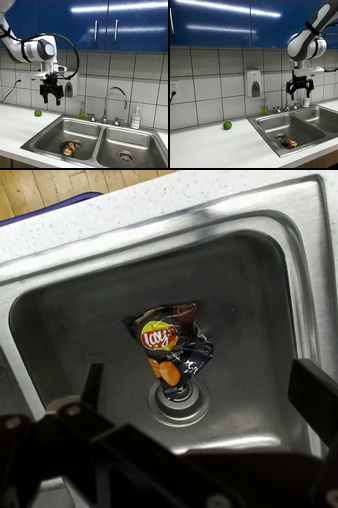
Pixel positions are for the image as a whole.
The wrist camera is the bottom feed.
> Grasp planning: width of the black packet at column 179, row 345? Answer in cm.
approx. 9.8 centimeters
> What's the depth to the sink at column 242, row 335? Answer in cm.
approx. 56.7 centimeters
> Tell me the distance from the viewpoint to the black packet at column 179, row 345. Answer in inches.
approx. 21.2 inches
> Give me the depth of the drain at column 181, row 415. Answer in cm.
approx. 65.2 centimeters
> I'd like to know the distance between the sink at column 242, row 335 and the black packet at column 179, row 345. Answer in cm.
approx. 11.3 centimeters
